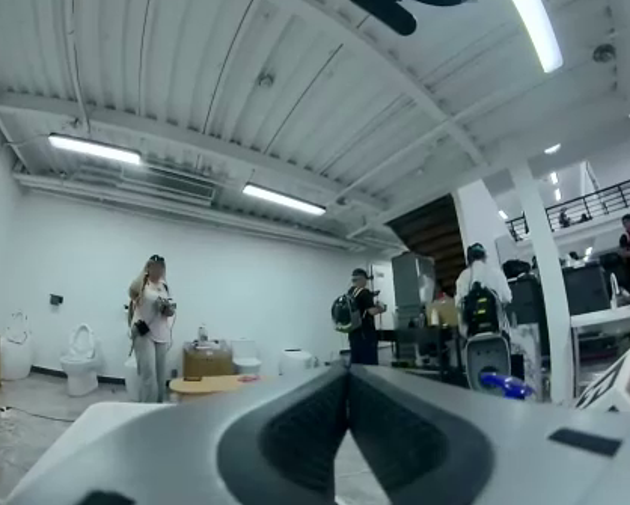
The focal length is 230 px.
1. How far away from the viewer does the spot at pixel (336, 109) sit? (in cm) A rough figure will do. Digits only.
194
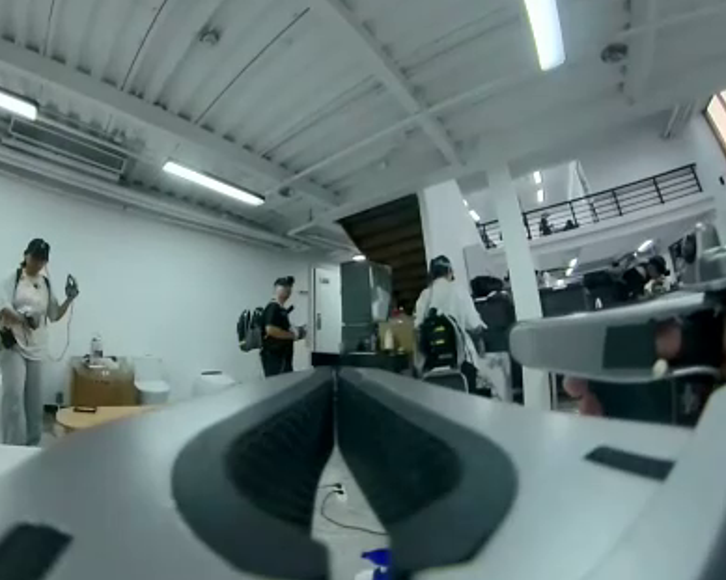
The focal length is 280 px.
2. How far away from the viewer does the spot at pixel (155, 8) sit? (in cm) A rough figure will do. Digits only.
85
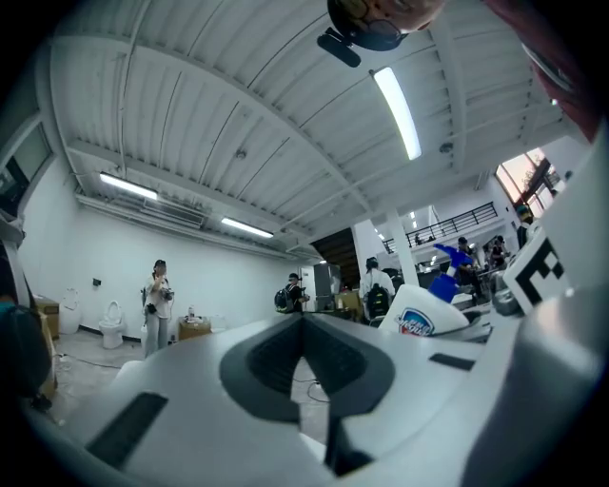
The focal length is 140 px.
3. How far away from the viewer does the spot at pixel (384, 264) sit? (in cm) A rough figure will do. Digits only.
369
